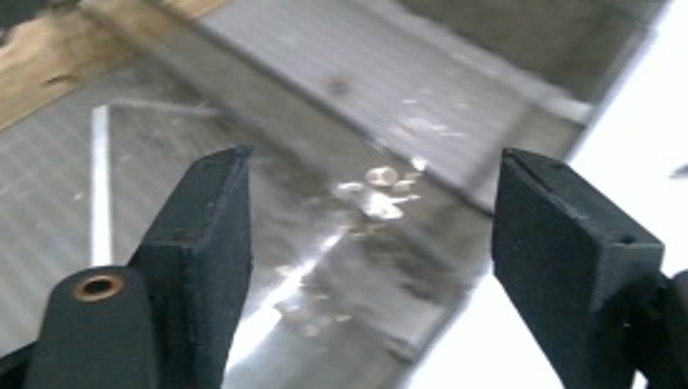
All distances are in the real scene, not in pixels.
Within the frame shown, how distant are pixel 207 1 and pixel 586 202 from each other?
0.33 metres

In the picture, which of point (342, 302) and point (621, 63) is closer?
point (342, 302)

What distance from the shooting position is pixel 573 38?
0.974 feet

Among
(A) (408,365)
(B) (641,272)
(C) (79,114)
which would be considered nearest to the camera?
(B) (641,272)

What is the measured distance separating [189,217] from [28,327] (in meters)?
0.20

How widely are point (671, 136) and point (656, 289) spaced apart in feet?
0.98

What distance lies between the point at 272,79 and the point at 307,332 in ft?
0.36

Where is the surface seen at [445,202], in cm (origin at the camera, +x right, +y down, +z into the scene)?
(3.6, 0.2, 19.6)

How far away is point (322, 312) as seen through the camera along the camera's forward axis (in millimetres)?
244

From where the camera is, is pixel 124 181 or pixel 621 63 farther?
pixel 621 63

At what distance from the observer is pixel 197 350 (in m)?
0.07

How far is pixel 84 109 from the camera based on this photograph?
297mm

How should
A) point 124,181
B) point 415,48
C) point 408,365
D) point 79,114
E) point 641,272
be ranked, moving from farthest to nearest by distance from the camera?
point 415,48 → point 79,114 → point 124,181 → point 408,365 → point 641,272

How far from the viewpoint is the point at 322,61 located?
0.34 m

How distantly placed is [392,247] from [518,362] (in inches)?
3.39

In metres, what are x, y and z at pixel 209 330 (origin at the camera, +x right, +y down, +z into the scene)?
(-0.018, 0.018, 0.073)

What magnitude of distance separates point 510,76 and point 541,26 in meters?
0.04

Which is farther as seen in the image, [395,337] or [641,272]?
[395,337]

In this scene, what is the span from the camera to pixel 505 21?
0.32m

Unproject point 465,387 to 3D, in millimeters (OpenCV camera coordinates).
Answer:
(50, 79, 231)

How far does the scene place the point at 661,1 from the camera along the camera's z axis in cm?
27.3

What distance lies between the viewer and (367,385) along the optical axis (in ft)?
0.75

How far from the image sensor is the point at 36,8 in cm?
26.9
